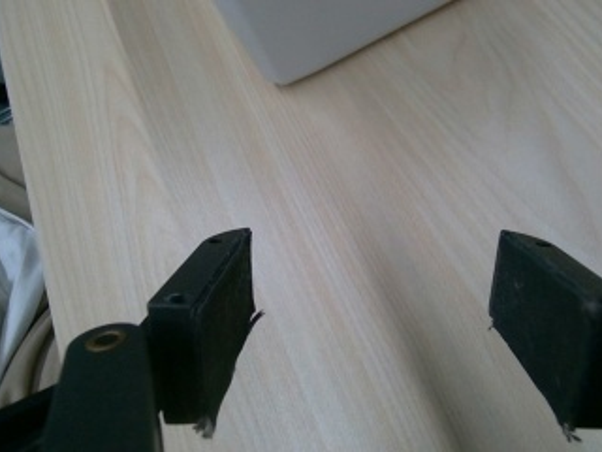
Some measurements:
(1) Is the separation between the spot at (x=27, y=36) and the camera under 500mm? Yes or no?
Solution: yes
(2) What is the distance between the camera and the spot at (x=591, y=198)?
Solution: 161mm
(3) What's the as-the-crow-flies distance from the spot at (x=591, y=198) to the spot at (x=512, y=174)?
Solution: 33mm
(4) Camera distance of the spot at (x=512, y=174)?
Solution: 173mm
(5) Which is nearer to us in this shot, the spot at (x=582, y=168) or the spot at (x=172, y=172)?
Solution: the spot at (x=582, y=168)
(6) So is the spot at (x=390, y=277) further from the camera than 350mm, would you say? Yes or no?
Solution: no
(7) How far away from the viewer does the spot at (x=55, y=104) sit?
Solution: 267mm
